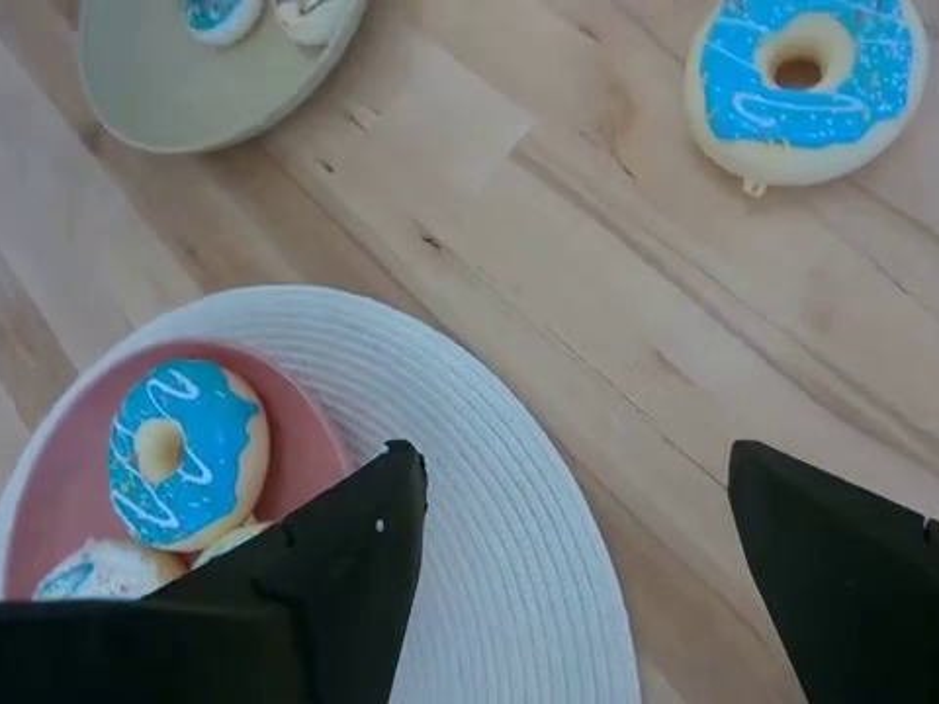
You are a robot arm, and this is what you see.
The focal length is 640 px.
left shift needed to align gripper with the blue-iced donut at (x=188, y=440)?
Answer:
Yes.
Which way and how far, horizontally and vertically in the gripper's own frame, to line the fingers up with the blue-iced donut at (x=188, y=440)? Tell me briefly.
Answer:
It's 5.9 in to the left and 2.8 in down.
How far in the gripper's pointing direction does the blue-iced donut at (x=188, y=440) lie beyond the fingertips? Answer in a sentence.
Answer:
The gripper's remaining advance to be level with the blue-iced donut at (x=188, y=440) is 5.6 in.
